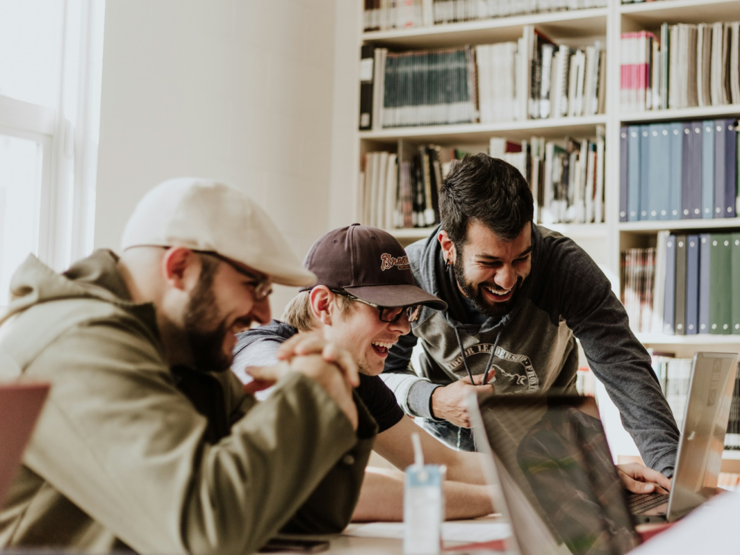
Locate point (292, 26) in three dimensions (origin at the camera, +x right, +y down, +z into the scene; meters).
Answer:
(-0.29, -0.96, 3.11)

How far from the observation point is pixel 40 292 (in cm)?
97

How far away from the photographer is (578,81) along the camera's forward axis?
2.99 metres

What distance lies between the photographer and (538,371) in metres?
2.21

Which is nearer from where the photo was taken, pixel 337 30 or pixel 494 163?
pixel 494 163

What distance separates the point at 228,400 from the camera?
1219mm

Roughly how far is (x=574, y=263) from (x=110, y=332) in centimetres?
138

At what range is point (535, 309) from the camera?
6.90 feet

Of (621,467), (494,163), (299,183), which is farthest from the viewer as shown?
(299,183)

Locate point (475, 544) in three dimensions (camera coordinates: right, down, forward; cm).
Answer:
(15, 37, 112)

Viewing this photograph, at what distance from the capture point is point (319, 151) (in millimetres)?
3247

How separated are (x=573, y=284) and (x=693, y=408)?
74 cm

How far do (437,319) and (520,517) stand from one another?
127cm

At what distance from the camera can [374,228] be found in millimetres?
1798

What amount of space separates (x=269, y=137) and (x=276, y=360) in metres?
1.72

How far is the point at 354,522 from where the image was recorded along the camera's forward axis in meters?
1.36

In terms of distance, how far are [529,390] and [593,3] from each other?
5.03 feet

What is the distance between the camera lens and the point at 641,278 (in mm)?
2851

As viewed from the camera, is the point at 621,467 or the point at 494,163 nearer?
the point at 621,467

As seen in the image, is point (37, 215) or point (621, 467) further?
point (37, 215)

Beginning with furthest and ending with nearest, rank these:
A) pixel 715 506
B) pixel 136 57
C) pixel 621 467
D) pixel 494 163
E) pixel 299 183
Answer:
pixel 299 183
pixel 136 57
pixel 494 163
pixel 621 467
pixel 715 506

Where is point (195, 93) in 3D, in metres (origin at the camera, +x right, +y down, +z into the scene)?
(-0.57, -0.60, 2.68)

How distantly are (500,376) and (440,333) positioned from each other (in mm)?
212
